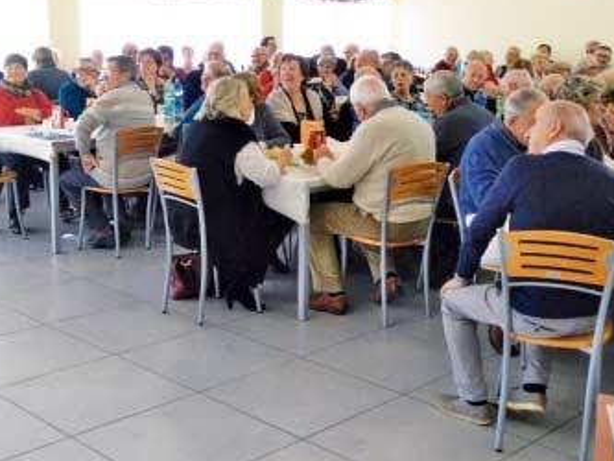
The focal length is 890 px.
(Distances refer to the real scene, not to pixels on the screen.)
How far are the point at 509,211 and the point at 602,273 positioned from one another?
1.13 ft

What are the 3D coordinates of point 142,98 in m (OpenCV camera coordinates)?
(-0.96, -0.77, 5.15)

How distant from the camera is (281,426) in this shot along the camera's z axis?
3006mm

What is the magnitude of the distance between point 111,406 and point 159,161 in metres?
1.30

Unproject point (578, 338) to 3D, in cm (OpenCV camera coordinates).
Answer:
(84, 34, 278)

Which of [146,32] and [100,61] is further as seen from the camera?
[146,32]

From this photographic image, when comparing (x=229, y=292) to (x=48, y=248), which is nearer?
(x=229, y=292)

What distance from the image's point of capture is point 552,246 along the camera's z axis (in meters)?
2.62

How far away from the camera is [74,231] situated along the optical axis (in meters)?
5.78

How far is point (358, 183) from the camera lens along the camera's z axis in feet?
13.3

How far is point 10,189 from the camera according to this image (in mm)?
5642

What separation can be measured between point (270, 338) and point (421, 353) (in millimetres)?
652

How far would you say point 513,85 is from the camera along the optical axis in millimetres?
5282

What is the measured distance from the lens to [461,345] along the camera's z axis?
9.91 ft

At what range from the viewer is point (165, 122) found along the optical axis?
588 centimetres

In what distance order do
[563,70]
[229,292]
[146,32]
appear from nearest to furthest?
[229,292], [563,70], [146,32]

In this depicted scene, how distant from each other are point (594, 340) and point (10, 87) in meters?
4.52

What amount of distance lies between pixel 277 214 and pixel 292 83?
168cm

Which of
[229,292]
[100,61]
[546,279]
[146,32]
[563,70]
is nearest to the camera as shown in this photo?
[546,279]

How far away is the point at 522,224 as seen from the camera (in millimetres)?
2725

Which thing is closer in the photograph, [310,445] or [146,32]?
[310,445]

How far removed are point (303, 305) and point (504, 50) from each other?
27.0 ft

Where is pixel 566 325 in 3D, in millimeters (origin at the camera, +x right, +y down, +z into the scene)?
(804, 293, 2755)
